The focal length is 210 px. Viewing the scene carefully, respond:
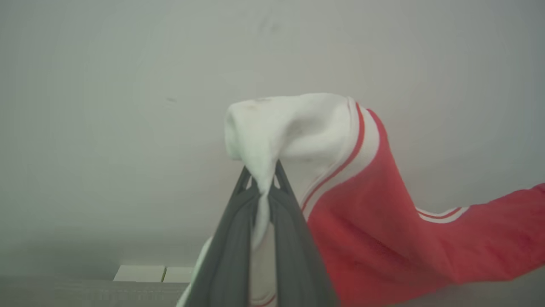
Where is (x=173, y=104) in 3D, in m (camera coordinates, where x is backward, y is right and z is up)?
(-0.270, -0.126, 0.055)

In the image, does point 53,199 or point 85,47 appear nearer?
point 85,47

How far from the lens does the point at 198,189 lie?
1.090 ft

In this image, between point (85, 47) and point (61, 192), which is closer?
point (85, 47)

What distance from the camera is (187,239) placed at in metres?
0.38

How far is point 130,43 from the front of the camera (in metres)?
0.24

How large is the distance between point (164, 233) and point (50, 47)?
0.32 meters

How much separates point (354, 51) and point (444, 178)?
268 millimetres

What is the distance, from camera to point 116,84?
0.843 feet

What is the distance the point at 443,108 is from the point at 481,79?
0.06 m

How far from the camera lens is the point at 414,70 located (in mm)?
258

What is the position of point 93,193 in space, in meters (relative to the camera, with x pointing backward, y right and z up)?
(-0.330, -0.289, -0.077)

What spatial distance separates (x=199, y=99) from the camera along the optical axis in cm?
26.8

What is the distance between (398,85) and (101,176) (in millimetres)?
453

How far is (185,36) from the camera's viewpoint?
0.773 feet

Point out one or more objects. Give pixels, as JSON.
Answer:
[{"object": "garment", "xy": [362, 238]}]

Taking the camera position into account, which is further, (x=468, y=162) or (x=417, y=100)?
(x=468, y=162)

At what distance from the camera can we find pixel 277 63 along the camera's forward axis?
25.1 centimetres
